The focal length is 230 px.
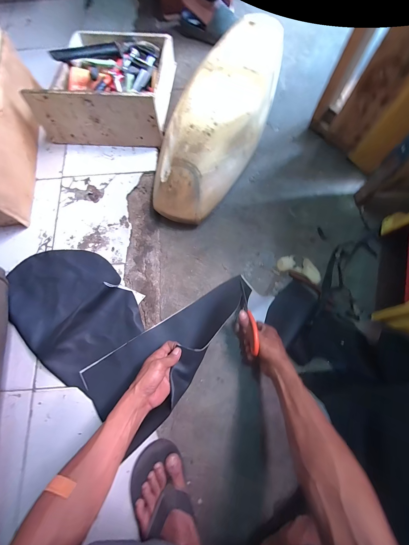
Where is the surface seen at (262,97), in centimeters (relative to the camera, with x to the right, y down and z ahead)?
(16.1, -48.7, 64.8)

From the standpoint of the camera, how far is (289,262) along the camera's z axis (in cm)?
61.7

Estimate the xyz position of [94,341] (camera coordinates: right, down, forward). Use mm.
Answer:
(-271, 170, 572)

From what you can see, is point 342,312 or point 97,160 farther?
point 97,160

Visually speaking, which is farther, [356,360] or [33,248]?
[33,248]

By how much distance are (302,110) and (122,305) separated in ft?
2.718

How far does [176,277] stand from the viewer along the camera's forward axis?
2.063 feet

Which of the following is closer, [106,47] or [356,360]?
[356,360]

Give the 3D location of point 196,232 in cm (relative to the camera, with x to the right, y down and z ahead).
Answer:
(-2.4, -11.5, 66.7)

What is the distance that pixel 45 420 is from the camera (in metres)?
0.522

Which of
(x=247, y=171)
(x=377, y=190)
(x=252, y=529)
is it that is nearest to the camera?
(x=252, y=529)

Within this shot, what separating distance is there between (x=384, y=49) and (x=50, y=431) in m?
1.110

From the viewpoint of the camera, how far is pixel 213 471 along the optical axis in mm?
501

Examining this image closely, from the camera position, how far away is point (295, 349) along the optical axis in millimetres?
538

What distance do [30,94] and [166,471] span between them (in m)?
0.973

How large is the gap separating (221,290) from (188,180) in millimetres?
286

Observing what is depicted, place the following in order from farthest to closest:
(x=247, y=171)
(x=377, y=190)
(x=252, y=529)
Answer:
(x=247, y=171) → (x=377, y=190) → (x=252, y=529)

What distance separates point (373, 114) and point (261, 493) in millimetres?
917

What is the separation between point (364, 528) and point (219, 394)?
0.314m

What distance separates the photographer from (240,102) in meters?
0.647

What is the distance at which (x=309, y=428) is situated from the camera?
0.352 metres

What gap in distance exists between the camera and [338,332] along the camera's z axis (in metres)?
0.550

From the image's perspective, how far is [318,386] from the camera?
52.4cm
